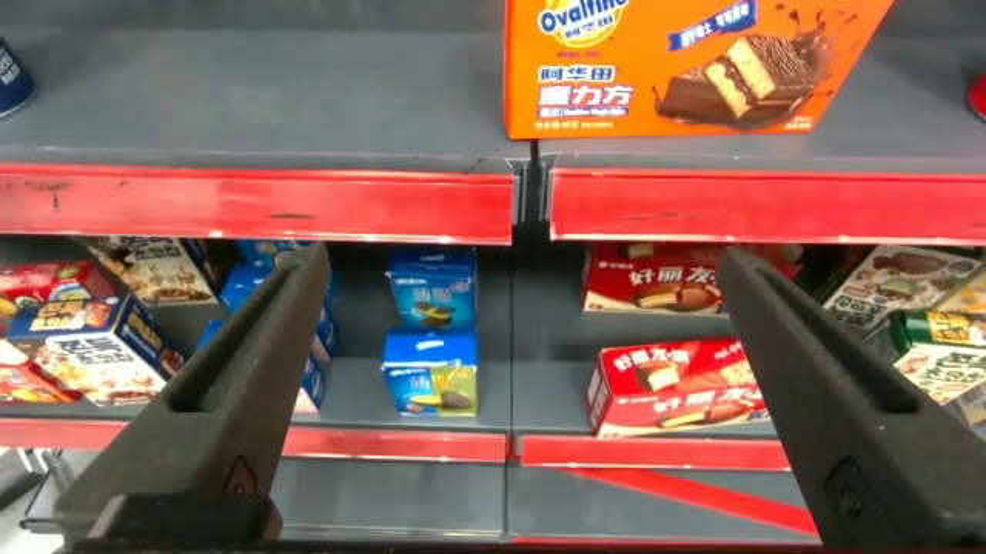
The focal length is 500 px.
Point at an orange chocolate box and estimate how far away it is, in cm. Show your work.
Position in the image: (695, 62)
Edge pixels: (504, 70), (851, 70)
Size in pixels = 851 - 504 = 347 px
Physical size: about 17.5 cm
Depth = focal length * physical size / size in pixels = 500 * 17.5 / 347 = 25.2 cm
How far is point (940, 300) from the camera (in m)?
0.601
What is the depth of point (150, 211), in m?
0.287
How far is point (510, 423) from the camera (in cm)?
62.1
